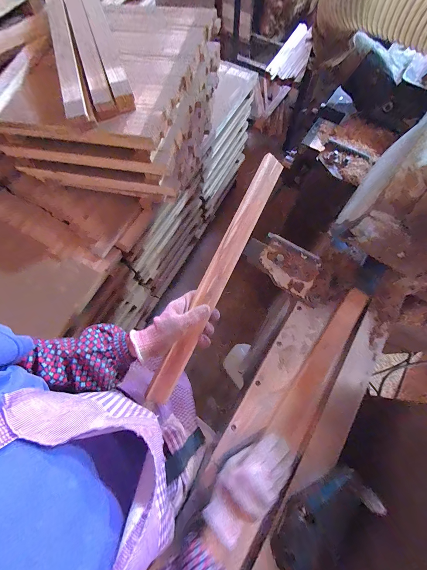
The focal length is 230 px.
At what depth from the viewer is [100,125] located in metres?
0.514

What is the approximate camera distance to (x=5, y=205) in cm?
79.3

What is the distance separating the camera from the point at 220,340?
53.63 inches

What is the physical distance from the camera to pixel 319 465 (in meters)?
0.433

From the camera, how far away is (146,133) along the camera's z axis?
1.626 feet

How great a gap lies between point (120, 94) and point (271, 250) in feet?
1.597

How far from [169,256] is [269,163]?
0.772 metres

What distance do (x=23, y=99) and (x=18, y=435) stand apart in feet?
2.686

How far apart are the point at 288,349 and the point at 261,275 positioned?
81.0 cm

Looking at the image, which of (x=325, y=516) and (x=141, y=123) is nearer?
(x=325, y=516)

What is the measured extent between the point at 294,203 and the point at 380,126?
0.329 meters

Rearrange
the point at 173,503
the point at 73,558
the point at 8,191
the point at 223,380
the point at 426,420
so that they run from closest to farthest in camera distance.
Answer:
the point at 73,558 → the point at 173,503 → the point at 426,420 → the point at 8,191 → the point at 223,380

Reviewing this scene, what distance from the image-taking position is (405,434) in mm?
456

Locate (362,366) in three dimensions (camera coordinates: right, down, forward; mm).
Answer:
(320, 176, 493)

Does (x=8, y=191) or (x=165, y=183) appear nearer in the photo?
(x=165, y=183)

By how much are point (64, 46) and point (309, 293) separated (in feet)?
2.563

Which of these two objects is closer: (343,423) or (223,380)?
(343,423)

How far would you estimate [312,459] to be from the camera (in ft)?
1.449

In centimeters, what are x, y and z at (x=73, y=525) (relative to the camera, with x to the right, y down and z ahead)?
(-10.5, 18.1, 17.3)

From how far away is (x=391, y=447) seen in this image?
46.9 centimetres

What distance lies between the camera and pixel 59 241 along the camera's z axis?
791 mm

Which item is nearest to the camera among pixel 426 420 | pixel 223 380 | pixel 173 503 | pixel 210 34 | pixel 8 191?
pixel 173 503

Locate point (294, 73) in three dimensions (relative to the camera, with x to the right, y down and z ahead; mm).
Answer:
(471, -1232, 1333)
